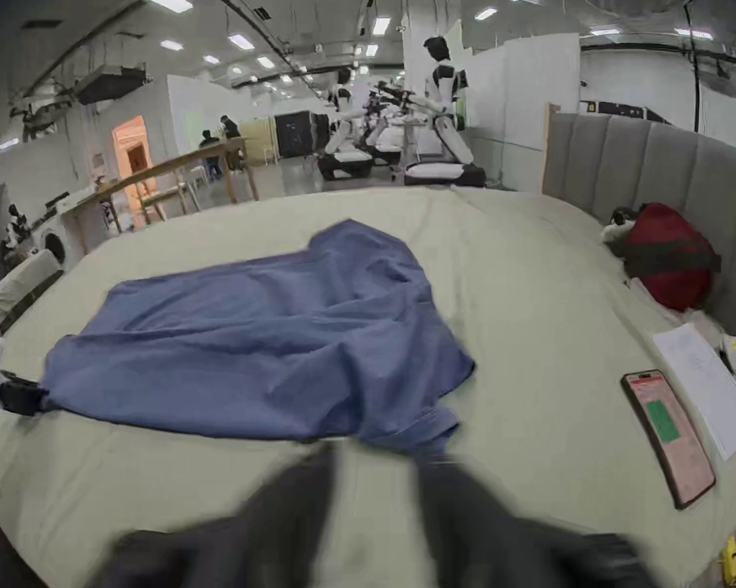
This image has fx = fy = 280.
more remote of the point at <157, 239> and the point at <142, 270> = point at <157, 239>
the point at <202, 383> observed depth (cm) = 25.7
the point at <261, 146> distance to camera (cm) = 663.5
